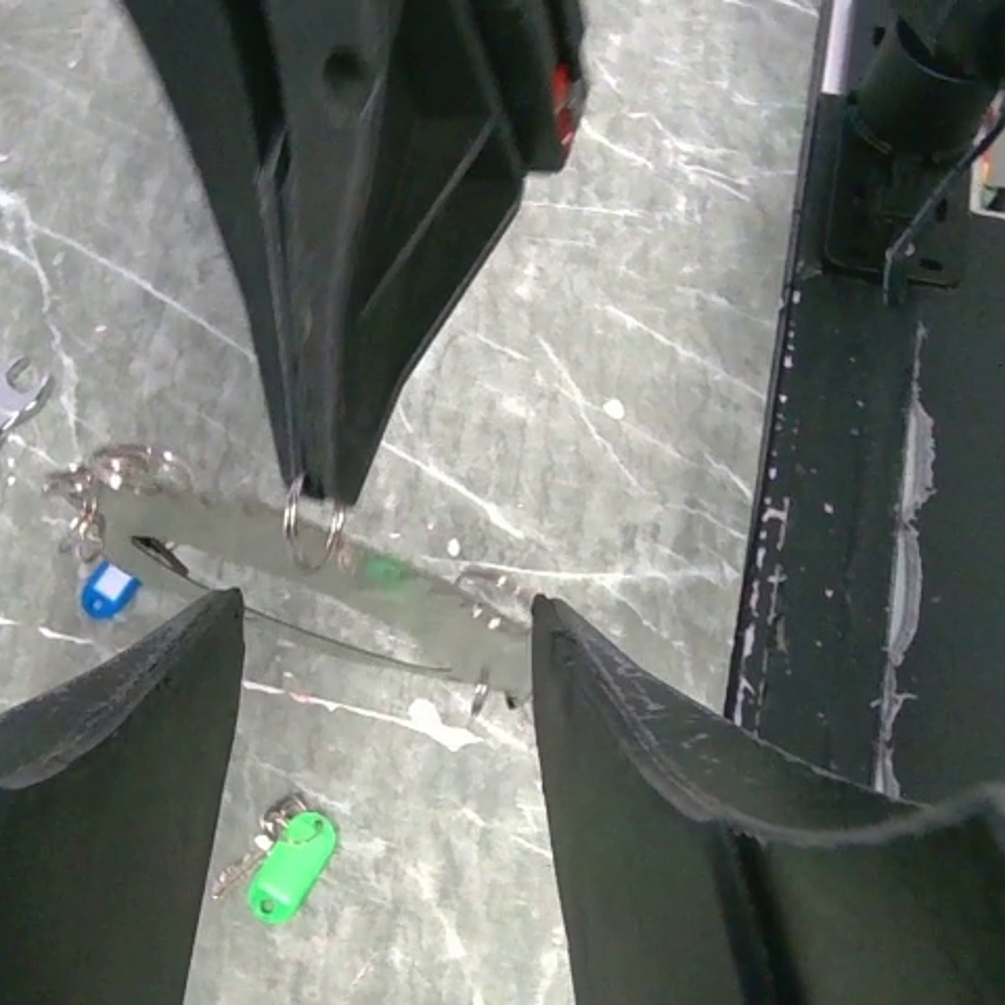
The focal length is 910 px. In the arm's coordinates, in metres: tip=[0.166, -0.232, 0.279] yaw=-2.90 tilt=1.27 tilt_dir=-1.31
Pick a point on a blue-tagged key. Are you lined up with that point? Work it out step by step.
Blue-tagged key: at (95, 601)
Spot straight below the gripper: (452, 776)
Offset right in the picture: about -0.169 m
Offset up in the picture: about 0.078 m
Picture right, in the arm's axes = (cos(yaw), sin(yaw)) = (cos(-2.90), sin(-2.90)) = (-0.971, -0.239)
Picture up, in the arm's axes = (-sin(yaw), cos(yaw)) = (0.239, -0.971)
Move = offset right * picture right + offset up * picture up = -0.169 * (-0.971, -0.239) + 0.078 * (0.239, -0.971) = (0.183, -0.035) m
New position = tip + move = (0.166, -0.232) + (0.183, -0.035) = (0.349, -0.267) m
Distance to move = sqrt(0.183^2 + (-0.035)^2) = 0.186 m
Lined up (within 0.02 m)? 0.186 >= 0.02, so no
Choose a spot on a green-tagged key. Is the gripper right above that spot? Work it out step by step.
Green-tagged key: at (304, 846)
Spot straight below the gripper: (452, 776)
Offset right in the picture: about -0.064 m
Offset up in the picture: about -0.030 m
Picture right, in the arm's axes = (cos(yaw), sin(yaw)) = (cos(-2.90), sin(-2.90)) = (-0.971, -0.239)
Picture up, in the arm's axes = (-sin(yaw), cos(yaw)) = (0.239, -0.971)
Move = offset right * picture right + offset up * picture up = -0.064 * (-0.971, -0.239) + (-0.030) * (0.239, -0.971) = (0.055, 0.044) m
New position = tip + move = (0.166, -0.232) + (0.055, 0.044) = (0.221, -0.188) m
Distance to move = sqrt(0.055^2 + 0.044^2) = 0.070 m
Lined up (within 0.02 m)? 0.070 >= 0.02, so no
